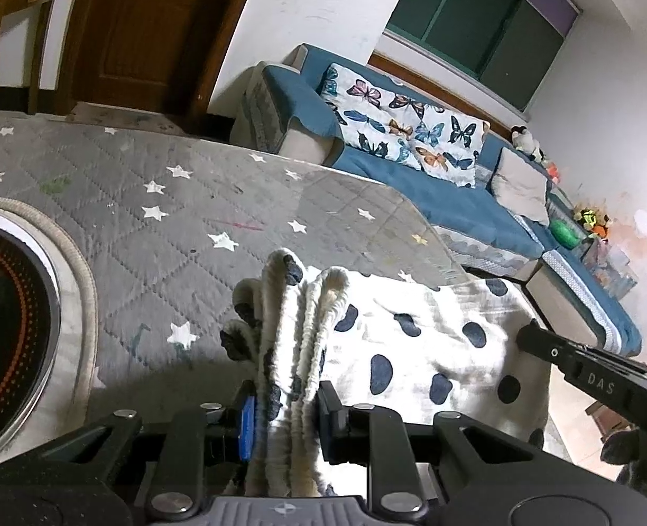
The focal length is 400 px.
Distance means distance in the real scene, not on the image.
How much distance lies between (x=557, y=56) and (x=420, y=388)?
13.402ft

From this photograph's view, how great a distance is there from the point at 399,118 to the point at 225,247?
6.494 feet

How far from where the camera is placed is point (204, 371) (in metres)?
0.243

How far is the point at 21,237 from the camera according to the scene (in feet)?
0.830

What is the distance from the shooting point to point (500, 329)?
26.9 cm

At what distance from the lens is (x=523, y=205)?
260.3 cm

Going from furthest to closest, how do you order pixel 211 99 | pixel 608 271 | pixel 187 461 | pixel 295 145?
pixel 608 271 → pixel 211 99 → pixel 295 145 → pixel 187 461

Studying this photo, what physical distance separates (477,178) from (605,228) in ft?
3.881

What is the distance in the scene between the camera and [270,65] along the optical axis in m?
1.756

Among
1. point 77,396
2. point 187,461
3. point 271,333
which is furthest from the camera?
point 77,396

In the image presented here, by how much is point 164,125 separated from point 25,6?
3.669ft

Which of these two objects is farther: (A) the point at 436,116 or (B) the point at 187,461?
(A) the point at 436,116

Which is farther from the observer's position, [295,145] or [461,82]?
[461,82]

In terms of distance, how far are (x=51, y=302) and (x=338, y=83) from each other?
195.3 cm

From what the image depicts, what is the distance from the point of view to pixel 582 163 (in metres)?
2.744

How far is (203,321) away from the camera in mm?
275

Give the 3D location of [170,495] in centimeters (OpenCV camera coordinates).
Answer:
(-2.6, 4.0, 5.6)

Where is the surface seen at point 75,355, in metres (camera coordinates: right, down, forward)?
(-0.155, 0.056, 0.206)

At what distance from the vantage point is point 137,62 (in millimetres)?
1869

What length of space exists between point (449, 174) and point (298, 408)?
92.29 inches

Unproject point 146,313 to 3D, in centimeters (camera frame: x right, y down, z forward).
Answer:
(-12.5, 3.4, 25.7)

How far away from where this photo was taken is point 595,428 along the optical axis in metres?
1.690

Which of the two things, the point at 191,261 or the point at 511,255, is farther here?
the point at 511,255
